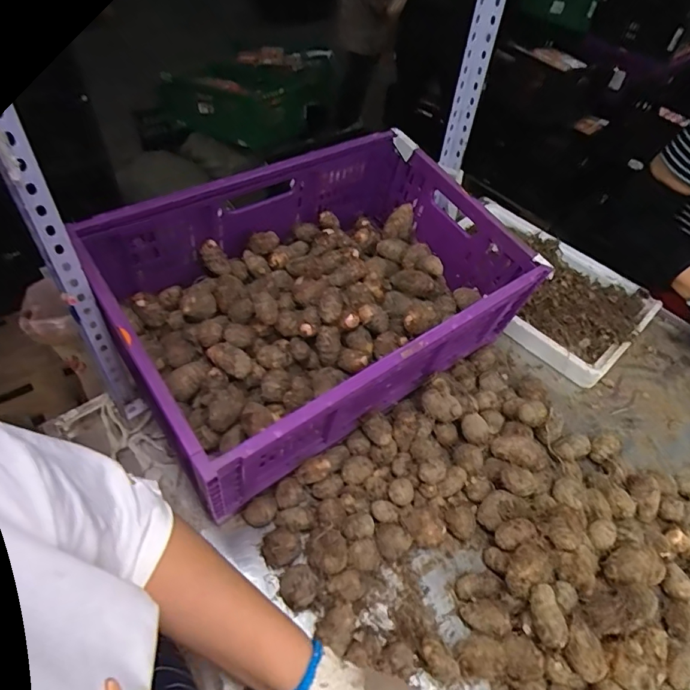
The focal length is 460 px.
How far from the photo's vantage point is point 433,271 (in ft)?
2.642

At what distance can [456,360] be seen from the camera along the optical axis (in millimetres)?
811

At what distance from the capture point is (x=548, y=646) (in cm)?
52.5

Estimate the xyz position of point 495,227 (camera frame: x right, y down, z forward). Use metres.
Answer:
(0.247, -0.193, 0.747)

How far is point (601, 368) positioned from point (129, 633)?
825 mm

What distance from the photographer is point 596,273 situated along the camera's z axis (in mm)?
996

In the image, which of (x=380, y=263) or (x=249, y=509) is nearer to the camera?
(x=249, y=509)

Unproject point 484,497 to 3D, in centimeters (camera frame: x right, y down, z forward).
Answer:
(20.5, 22.5, 67.3)

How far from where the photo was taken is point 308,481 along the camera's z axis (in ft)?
2.143

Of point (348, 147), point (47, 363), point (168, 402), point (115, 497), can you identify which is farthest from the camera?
point (47, 363)

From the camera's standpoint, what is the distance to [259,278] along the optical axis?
0.751m

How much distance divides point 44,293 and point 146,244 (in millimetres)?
586

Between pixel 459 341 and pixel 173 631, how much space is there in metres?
0.579

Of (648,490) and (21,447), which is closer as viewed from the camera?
(21,447)

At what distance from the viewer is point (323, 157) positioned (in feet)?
2.522

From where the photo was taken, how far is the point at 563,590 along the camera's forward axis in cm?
56.6

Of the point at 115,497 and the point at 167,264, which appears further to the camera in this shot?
the point at 167,264

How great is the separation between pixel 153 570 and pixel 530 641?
0.456 meters

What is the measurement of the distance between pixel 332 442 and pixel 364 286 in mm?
270

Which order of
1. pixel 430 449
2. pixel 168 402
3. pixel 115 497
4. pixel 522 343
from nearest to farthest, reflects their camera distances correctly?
pixel 115 497 → pixel 168 402 → pixel 430 449 → pixel 522 343

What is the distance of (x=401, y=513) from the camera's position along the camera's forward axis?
25.56 inches

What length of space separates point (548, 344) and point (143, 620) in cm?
76.7

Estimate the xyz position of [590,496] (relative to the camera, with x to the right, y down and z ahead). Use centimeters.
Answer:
(35.8, 22.1, 66.4)
